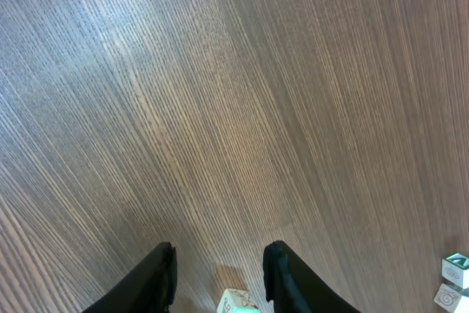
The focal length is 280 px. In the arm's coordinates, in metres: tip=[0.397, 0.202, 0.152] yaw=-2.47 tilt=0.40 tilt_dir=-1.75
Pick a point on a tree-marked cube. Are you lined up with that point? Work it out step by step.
Tree-marked cube: pixel (459, 266)
Spot straight below the gripper: (166, 159)
Offset right in the picture ≈ 0.385 m
Offset up in the picture ≈ -0.165 m
Picture right, in the arm's axes = (cos(yaw), sin(yaw)) = (cos(-2.47), sin(-2.47)) = (-0.783, -0.622)
Picture up, in the arm's axes = (-sin(yaw), cos(yaw)) = (0.622, -0.783)
Move = offset right × picture right + offset up × picture up = 0.385 × (-0.783, -0.622) + (-0.165) × (0.622, -0.783) = (-0.404, -0.110) m
New position = tip + move = (0.397, 0.202) + (-0.404, -0.110) = (-0.007, 0.092) m
Length of the move = √((-0.404)² + (-0.110)²) = 0.419 m
Lined up (within 0.02 m)? 0.419 ≥ 0.02, so no
